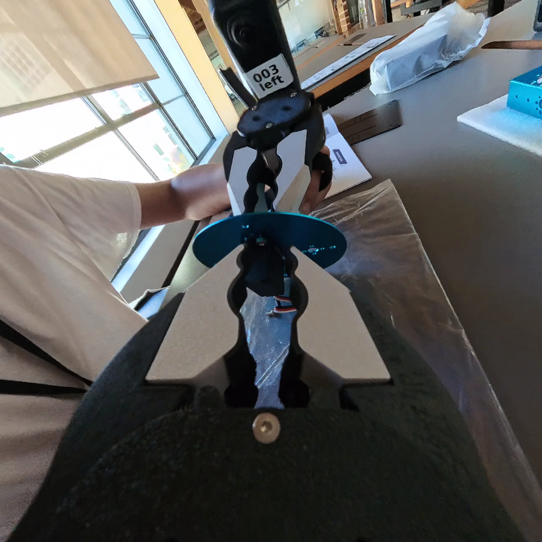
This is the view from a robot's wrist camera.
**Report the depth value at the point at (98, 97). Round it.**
approximately 231cm

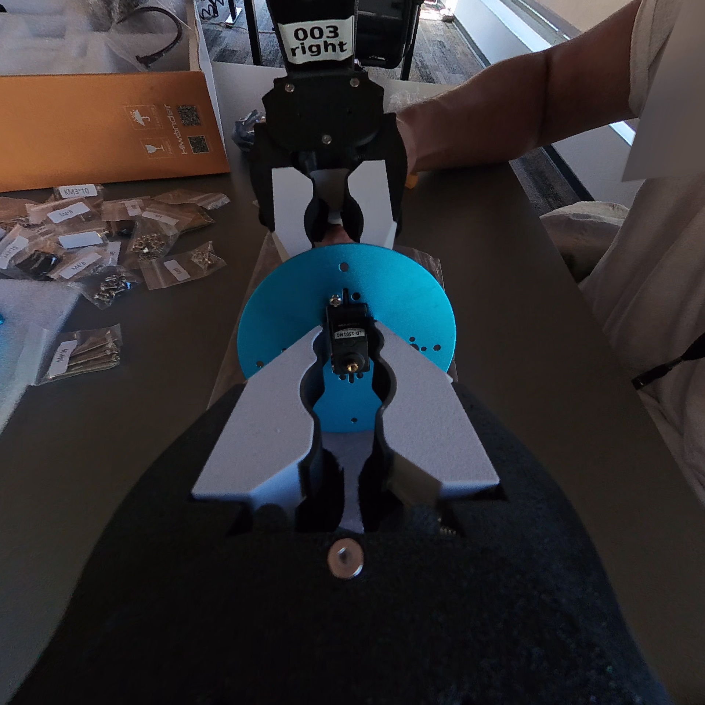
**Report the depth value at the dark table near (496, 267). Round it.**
approximately 30cm

